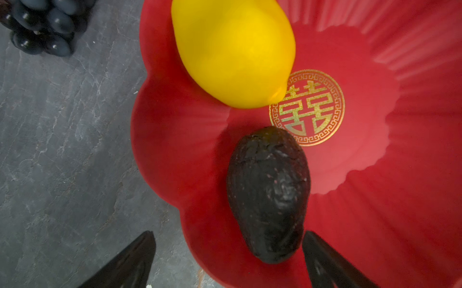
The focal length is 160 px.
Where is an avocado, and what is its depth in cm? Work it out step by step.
Location: (268, 180)
Edges: (226, 188), (307, 200)
Apparent span = √((307 − 226)² + (200 − 188)²) = 82 px
True span ≈ 5.0 cm
Depth = focal length × true span / apparent span = 160 × 5.0 / 82 = 9.8 cm
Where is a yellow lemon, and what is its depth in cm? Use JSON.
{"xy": [234, 38], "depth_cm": 8.6}
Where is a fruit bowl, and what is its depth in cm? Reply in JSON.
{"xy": [369, 109], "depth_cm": 12.8}
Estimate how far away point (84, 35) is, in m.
0.175
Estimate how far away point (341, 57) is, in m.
0.130
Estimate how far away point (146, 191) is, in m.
0.172
